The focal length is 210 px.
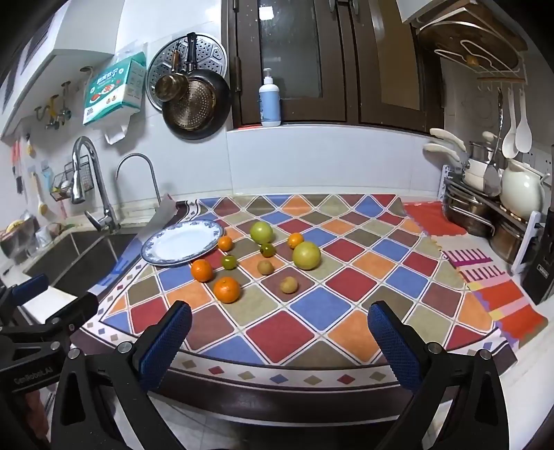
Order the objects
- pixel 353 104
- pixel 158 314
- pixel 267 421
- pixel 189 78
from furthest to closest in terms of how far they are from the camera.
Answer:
pixel 353 104 > pixel 189 78 > pixel 158 314 > pixel 267 421

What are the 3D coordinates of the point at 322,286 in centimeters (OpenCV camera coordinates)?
(7.1, 8.1, 34.8)

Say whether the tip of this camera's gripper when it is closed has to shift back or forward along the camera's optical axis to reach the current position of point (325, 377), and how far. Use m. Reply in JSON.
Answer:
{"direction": "forward", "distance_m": 0.073}

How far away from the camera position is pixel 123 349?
0.190ft

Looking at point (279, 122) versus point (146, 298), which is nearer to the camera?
point (146, 298)

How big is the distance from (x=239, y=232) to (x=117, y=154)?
0.61m

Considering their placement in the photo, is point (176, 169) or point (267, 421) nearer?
point (267, 421)

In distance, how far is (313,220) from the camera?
1.869 feet

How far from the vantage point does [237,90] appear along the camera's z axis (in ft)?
1.79

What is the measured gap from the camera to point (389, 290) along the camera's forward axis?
0.32m

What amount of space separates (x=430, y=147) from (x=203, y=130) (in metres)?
0.71

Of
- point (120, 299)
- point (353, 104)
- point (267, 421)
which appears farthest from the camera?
point (353, 104)

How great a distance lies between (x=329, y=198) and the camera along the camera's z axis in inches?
24.38

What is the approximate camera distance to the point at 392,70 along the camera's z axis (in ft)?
1.57

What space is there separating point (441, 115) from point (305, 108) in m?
0.53

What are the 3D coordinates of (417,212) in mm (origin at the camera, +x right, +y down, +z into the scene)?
(439, -83, 578)

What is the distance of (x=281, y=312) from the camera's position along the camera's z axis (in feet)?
1.00

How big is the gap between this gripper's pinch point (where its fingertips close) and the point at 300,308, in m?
0.19

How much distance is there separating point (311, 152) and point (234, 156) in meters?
0.23

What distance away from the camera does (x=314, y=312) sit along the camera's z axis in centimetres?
29.8

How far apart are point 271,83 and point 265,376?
0.68m

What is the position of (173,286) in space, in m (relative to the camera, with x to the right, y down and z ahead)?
(-0.199, 0.091, 0.358)

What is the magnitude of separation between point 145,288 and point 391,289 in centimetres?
45.6

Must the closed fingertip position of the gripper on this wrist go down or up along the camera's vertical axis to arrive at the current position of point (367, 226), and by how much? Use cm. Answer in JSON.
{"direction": "up", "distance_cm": 6.5}

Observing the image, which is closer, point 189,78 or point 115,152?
point 189,78

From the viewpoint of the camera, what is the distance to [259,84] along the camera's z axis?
549 mm

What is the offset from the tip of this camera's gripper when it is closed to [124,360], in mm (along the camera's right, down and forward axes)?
(-58, 8, -77)
